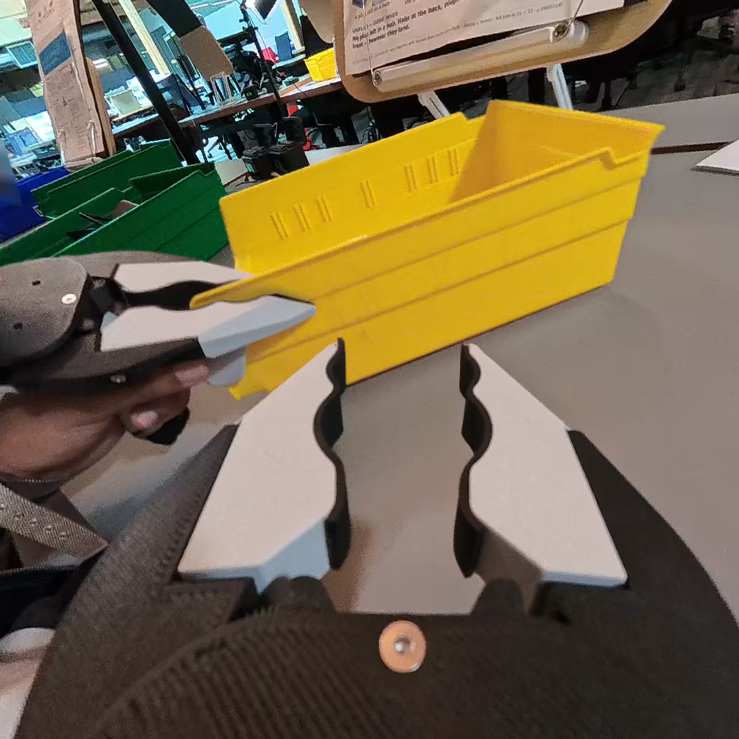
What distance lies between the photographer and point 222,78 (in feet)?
8.43

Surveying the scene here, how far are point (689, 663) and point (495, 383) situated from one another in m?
0.07

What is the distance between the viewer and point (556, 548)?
62 mm

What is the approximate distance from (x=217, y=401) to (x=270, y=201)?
0.19 metres

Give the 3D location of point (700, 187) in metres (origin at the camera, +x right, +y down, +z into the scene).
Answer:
(0.306, -0.168, 0.333)

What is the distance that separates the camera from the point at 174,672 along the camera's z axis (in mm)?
49

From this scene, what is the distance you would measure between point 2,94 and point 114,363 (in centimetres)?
738.7

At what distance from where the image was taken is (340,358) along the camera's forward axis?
126mm

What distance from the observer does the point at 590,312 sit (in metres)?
0.27

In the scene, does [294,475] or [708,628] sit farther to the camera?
[294,475]

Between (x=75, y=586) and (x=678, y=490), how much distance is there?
364 millimetres

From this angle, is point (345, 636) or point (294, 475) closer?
point (345, 636)

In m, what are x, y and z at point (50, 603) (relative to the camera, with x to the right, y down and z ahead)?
(-0.216, 0.160, 0.284)

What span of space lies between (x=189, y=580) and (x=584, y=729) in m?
0.06

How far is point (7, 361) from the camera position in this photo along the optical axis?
178mm

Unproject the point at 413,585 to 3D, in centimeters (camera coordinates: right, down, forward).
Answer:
(2.2, 10.2, 18.0)

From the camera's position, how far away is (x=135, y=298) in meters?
0.21

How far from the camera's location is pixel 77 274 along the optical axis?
212 mm

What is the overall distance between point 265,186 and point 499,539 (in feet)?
1.26

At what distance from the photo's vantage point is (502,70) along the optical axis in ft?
1.16
